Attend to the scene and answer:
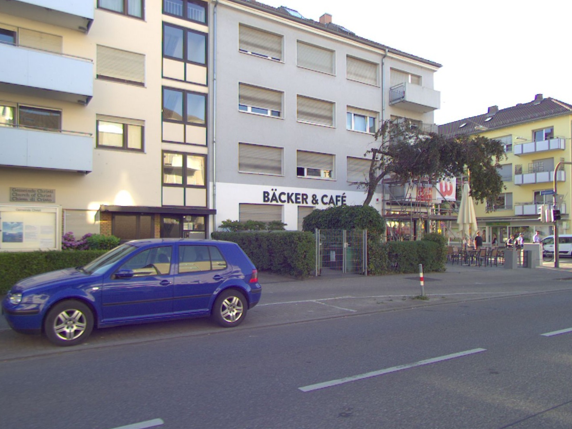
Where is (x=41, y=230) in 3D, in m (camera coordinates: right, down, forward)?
(-5.95, 0.38, 9.99)

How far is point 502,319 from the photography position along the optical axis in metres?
7.72

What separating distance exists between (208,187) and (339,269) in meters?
7.93

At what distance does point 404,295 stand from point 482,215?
3900cm

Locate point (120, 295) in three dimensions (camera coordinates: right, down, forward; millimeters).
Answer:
(-2449, 1148, 6114)

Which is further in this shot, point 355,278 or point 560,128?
point 560,128

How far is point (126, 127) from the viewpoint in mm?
17932

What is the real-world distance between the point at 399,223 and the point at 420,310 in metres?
22.7

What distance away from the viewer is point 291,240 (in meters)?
13.4

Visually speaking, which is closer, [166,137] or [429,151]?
[429,151]

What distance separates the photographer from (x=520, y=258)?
21.2m

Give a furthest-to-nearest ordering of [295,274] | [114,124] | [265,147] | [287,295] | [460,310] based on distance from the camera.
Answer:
[265,147] → [114,124] → [295,274] → [287,295] → [460,310]

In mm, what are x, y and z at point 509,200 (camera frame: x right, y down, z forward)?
(21939, -1281, 43099)

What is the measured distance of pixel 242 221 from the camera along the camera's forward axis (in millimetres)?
18676

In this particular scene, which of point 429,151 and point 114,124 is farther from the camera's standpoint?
point 114,124

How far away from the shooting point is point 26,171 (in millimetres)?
15356

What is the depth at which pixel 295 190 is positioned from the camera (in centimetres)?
2221

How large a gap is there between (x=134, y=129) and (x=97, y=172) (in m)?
2.52

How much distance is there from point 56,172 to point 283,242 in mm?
9395

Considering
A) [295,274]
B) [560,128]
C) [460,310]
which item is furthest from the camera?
[560,128]

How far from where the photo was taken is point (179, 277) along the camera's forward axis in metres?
6.64

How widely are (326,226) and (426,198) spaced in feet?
37.1

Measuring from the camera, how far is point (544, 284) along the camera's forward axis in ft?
43.7
